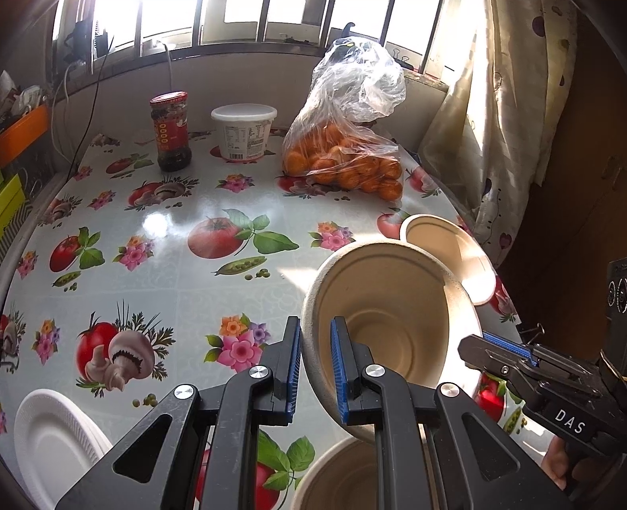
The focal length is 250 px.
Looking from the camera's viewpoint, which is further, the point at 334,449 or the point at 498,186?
the point at 498,186

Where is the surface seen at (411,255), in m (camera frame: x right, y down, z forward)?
(0.071, 0.000, 0.166)

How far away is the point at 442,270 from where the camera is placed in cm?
16.2

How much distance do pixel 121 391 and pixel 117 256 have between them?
0.165 metres

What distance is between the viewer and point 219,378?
0.171 m

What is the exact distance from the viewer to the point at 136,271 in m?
0.221

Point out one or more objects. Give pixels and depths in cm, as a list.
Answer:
- beige paper bowl (387,313): 17.7 cm
- white tub (245,132): 36.1 cm
- flowered table (196,274): 23.5 cm
- red-lidded jar (172,130): 31.2 cm
- curtain (494,134): 39.8 cm

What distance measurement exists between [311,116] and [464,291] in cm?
32.0

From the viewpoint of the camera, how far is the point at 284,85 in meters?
0.451

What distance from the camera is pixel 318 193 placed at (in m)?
0.366

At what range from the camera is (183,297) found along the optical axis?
215 millimetres

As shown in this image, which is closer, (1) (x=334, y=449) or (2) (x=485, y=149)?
(1) (x=334, y=449)

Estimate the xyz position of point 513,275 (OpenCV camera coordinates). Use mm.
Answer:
(759, 70, 693)

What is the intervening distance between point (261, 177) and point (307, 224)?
13.1 cm

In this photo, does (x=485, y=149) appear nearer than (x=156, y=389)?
No

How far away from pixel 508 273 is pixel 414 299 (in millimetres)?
847

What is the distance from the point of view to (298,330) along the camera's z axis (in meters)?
0.111

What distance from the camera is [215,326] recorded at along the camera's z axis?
20.1cm
